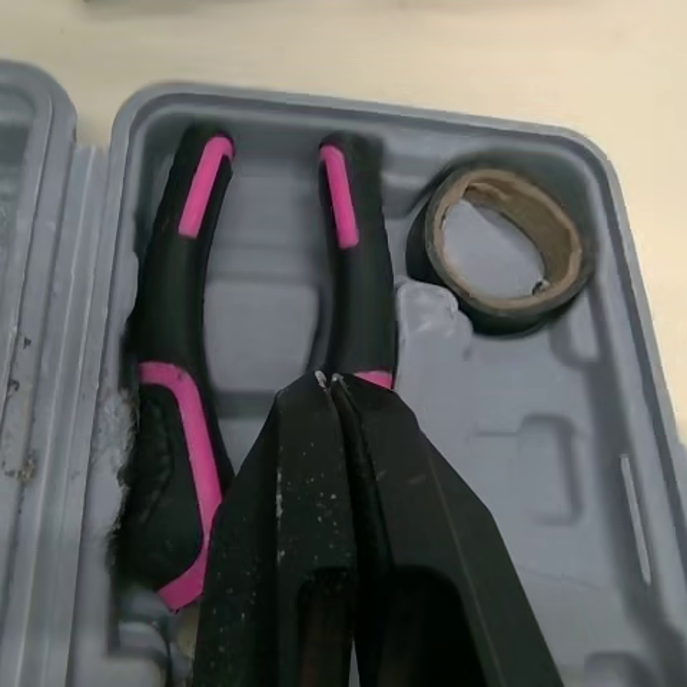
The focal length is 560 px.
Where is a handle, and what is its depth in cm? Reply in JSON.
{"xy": [364, 322], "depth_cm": 11.2}
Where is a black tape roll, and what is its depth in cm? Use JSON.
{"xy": [567, 251], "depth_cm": 13.3}
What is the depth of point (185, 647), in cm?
10.1
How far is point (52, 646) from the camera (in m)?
0.09
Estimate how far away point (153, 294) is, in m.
0.11
